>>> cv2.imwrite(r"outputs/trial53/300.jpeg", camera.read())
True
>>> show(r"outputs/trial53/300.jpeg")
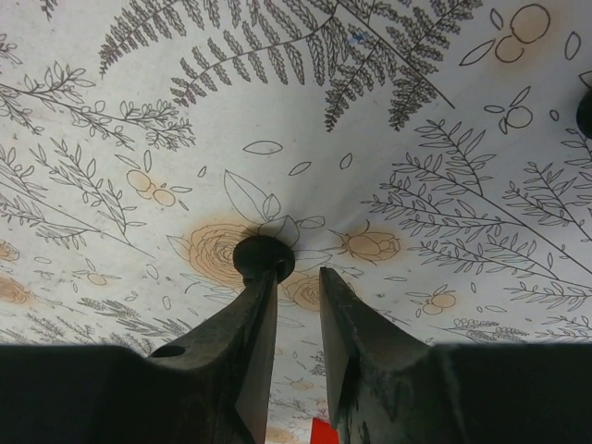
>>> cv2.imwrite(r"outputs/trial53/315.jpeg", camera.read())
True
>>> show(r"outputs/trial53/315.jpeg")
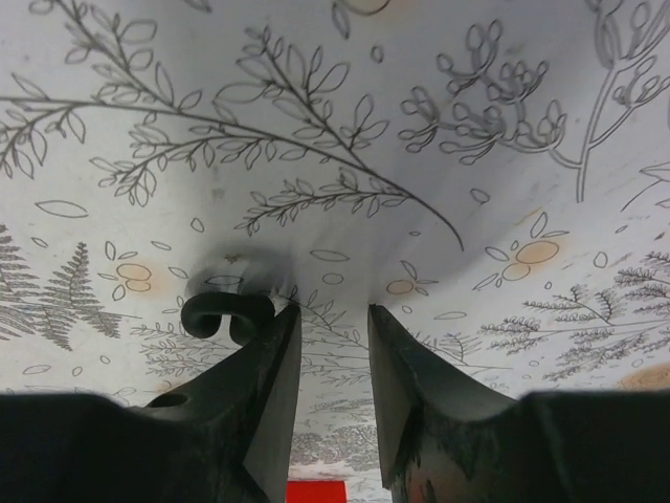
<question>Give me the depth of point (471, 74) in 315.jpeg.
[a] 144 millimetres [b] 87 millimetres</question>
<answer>[b]</answer>
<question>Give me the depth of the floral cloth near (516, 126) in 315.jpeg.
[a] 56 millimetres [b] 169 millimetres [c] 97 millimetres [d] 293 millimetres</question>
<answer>[c]</answer>
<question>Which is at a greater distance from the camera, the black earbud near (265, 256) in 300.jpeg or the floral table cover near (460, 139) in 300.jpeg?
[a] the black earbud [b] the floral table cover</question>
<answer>[a]</answer>
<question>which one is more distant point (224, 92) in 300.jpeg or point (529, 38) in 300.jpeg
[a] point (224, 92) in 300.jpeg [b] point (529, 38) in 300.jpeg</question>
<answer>[a]</answer>
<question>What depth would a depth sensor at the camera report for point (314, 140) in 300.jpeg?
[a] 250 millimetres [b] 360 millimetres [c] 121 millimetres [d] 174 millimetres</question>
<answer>[c]</answer>
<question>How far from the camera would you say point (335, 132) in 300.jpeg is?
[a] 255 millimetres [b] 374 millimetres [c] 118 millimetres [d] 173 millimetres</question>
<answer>[c]</answer>
